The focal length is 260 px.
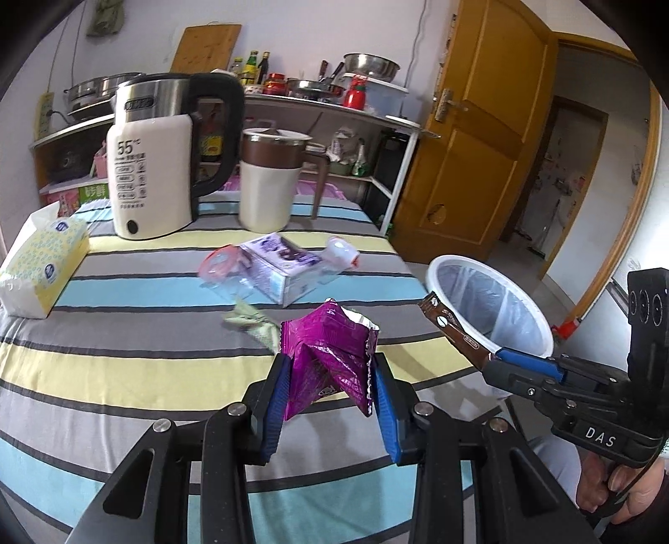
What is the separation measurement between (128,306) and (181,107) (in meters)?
0.244

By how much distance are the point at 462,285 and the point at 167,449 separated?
486 mm

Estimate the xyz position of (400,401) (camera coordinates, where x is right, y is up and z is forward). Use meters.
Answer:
(0.024, -0.038, 0.083)

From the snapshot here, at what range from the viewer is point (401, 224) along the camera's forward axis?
4.145ft

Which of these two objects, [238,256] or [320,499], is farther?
[238,256]

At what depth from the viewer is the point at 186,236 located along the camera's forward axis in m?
0.296

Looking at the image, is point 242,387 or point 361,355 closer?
point 361,355

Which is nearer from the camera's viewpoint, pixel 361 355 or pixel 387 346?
pixel 361 355

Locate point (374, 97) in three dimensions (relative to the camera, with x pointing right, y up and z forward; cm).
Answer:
(19.4, 88.5, 91.2)

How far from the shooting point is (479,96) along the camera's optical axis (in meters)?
0.811

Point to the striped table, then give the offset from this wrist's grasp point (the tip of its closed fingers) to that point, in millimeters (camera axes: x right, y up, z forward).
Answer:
(125, 355), offset (-166, -16, 22)

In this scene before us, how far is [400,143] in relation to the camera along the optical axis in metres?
1.193

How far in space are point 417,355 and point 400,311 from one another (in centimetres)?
5.9

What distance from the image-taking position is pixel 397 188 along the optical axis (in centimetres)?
99.0

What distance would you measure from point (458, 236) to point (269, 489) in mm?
1542

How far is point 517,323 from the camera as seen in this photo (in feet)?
1.244

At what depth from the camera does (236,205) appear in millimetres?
392

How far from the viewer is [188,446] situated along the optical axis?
0.205 feet

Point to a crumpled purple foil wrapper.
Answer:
[330, 355]
